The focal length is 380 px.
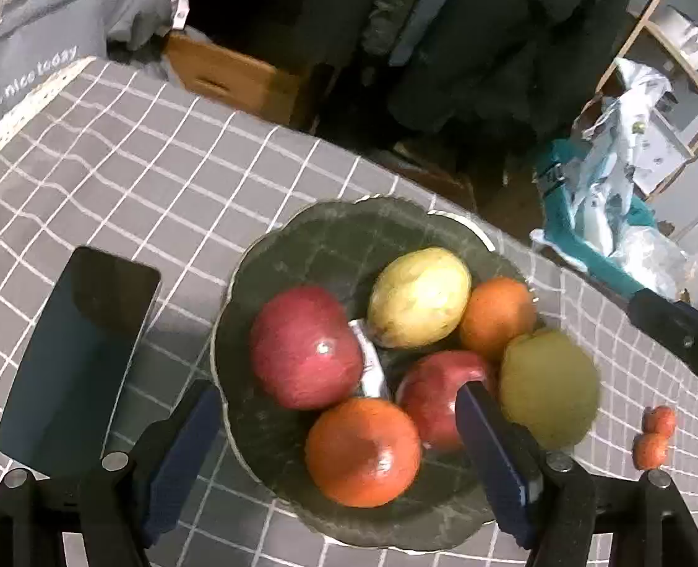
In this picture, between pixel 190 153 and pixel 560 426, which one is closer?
pixel 560 426

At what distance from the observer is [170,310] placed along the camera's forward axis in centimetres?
24.2

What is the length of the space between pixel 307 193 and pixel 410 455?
0.721ft

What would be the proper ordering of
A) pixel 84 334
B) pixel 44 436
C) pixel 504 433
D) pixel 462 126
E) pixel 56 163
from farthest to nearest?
pixel 462 126
pixel 56 163
pixel 84 334
pixel 44 436
pixel 504 433

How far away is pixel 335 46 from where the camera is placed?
0.475 m

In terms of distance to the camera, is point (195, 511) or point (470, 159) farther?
point (470, 159)

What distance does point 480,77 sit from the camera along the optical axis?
1.521 ft

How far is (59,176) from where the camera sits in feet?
0.780

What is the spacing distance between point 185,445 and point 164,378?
0.525 feet

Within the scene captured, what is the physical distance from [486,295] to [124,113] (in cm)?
34.8

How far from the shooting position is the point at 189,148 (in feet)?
0.970

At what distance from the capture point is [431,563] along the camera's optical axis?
0.674ft

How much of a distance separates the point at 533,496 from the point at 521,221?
0.597 m

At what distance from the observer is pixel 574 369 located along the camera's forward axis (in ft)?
0.625

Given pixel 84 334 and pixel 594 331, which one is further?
pixel 594 331

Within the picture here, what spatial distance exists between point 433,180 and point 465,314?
1.890 ft

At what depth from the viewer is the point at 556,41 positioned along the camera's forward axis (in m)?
0.435

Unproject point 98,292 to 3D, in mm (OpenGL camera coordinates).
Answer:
(-170, -6, -217)

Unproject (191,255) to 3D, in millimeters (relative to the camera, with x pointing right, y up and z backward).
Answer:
(-117, 21, -265)

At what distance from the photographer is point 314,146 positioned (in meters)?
0.326

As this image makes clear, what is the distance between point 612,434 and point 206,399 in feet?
1.363

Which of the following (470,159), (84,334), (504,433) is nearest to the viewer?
(504,433)

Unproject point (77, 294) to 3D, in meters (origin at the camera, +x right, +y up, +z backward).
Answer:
(-0.183, -0.008, -0.209)
